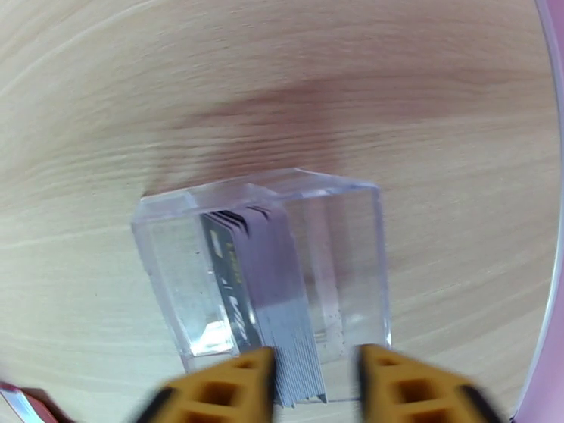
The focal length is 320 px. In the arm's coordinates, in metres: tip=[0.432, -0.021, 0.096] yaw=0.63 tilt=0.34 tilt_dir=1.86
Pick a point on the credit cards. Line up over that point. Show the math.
Credit cards: pixel (261, 287)
Where the gripper would land: (313, 322)
Offset right in the image ≈ -0.018 m
Offset up in the image ≈ 0.016 m
Image right, in the arm's axes = (cos(yaw), sin(yaw)) = (cos(0.63), sin(0.63)) = (0.808, 0.589)
Image up, in the arm's axes = (-sin(yaw), cos(yaw)) = (-0.589, 0.808)
Move = offset right · image right + offset up · image up = -0.018 · (0.808, 0.589) + 0.016 · (-0.589, 0.808) = (-0.024, 0.002) m
Target = tip + move = (0.432, -0.021) + (-0.024, 0.002) = (0.408, -0.019) m
Length of the move = √((-0.024)² + 0.002²) = 0.024 m
Lined up to begin with (within 0.02 m)? 0.024 ≥ 0.02, so no
